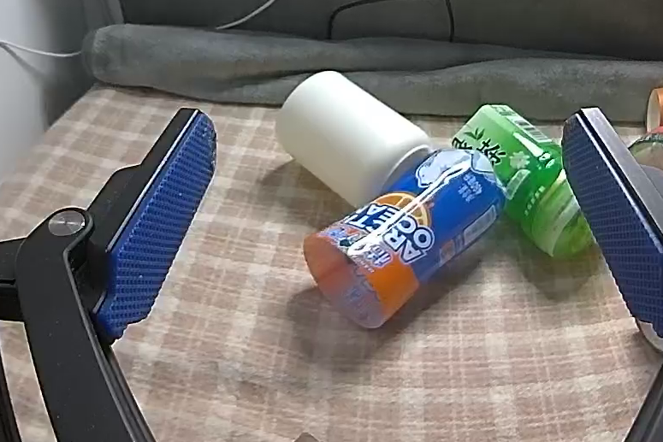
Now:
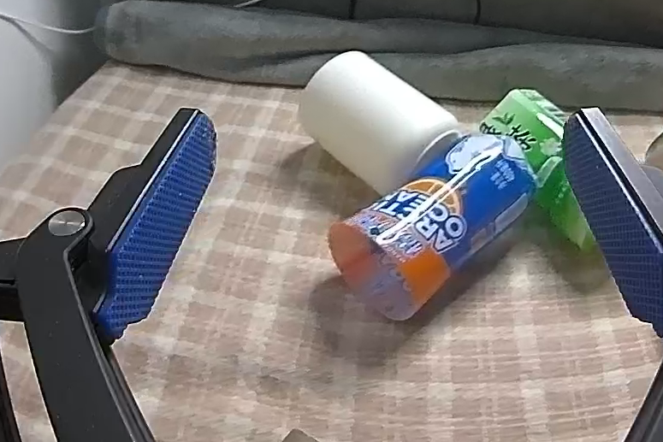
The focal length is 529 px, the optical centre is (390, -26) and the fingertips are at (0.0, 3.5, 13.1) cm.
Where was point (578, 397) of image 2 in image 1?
[549, 402]
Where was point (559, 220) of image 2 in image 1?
[529, 230]
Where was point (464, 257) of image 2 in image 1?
[433, 268]
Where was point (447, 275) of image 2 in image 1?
[417, 285]
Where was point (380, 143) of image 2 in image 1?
[353, 159]
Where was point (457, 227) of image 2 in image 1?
[425, 239]
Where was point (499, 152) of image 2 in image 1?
[467, 166]
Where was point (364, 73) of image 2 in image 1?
[338, 92]
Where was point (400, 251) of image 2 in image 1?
[369, 262]
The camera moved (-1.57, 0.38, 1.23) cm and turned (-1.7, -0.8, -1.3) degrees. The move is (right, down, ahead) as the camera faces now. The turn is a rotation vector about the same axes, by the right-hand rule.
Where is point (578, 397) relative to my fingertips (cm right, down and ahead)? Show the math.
Same point in image 1: (549, 402)
Lens distortion: too large to triangulate
Depth ≈ 19.2 cm
Right of the camera ≈ 9.7 cm
Down from the camera ≈ 21.7 cm
Offset = (right, down, depth) - fingertips = (9.7, 21.7, 19.2) - (0.0, 3.5, 13.1) = (9.7, 18.2, 6.1) cm
Between the fingers? no
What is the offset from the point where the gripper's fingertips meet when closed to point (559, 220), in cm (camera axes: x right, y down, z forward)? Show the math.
Same point in image 1: (529, 230)
Lens distortion: too large to triangulate
Depth ≈ 28.8 cm
Right of the camera ≈ 10.4 cm
Down from the camera ≈ 15.2 cm
Offset = (right, down, depth) - fingertips = (10.4, 15.2, 28.8) - (0.0, 3.5, 13.1) = (10.4, 11.7, 15.7) cm
Between the fingers? no
